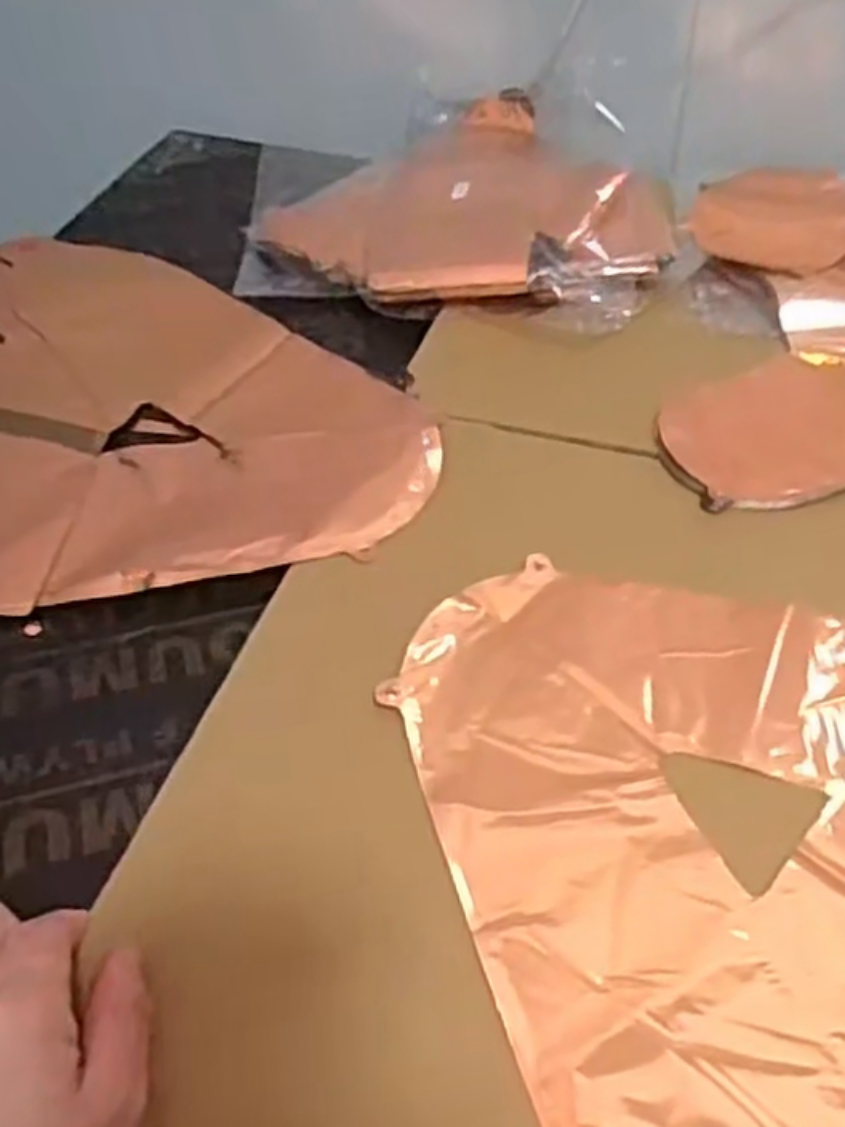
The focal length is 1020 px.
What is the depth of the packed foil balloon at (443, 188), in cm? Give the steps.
Edges: (250, 230), (674, 207)
Physical size ≈ 33.2 cm
Apparent size = sqrt((674 - 250)^2 + (230 - 207)^2) = 425 px
Distance = focal length * physical size / apparent size = 1020 * 33.2 / 425 = 79.7 cm
